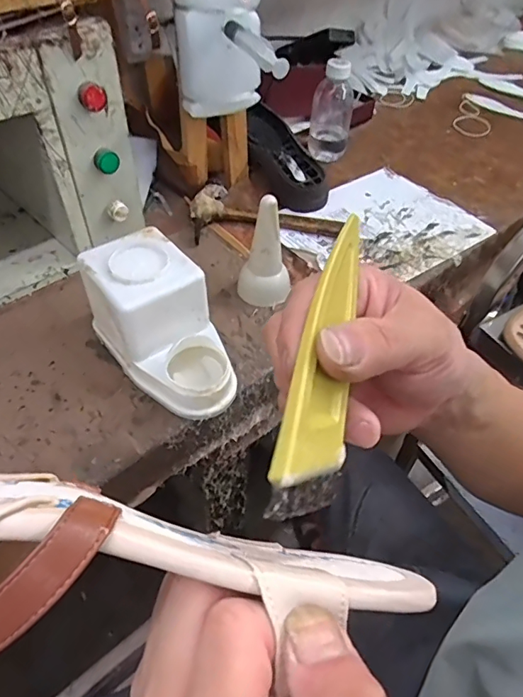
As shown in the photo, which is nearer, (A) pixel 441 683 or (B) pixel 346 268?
(B) pixel 346 268

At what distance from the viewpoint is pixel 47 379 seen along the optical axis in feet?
1.826

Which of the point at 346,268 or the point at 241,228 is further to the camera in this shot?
the point at 241,228

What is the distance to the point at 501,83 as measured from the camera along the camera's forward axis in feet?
3.761

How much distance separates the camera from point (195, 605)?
143 mm

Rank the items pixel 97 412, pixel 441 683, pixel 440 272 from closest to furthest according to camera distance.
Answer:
pixel 441 683, pixel 97 412, pixel 440 272

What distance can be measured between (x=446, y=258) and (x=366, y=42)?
759mm

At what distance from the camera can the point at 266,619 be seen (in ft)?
0.452

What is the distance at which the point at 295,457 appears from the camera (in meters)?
0.157

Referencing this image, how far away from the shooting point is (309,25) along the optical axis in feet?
3.605

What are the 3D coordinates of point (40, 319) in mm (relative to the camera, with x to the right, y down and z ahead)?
(-281, -36, 618)

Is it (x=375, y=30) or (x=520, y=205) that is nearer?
(x=520, y=205)

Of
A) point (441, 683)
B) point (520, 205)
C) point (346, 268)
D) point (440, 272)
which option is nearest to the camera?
point (346, 268)

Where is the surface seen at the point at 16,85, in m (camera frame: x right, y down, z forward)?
(-0.250, -0.269, 0.498)

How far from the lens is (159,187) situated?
0.815 metres

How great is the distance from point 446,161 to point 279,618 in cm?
94.0

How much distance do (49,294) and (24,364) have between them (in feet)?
0.394

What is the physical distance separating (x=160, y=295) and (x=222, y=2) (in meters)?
0.410

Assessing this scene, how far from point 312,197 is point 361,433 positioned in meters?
0.634

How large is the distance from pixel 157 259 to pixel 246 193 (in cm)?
33.4

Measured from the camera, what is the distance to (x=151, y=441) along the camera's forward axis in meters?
0.505

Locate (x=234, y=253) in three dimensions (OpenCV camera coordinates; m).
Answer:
(-0.040, -0.140, 0.716)

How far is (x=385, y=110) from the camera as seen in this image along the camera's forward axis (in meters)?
1.034
